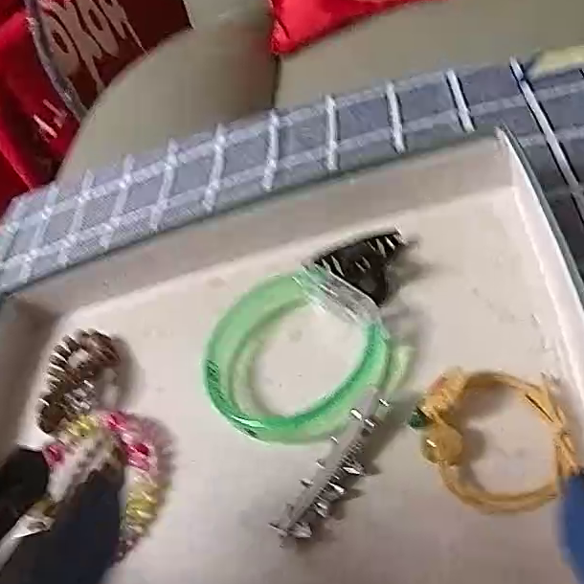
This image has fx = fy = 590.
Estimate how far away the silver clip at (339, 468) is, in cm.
21.0
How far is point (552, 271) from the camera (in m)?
0.213
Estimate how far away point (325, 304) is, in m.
0.249
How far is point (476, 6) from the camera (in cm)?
57.2
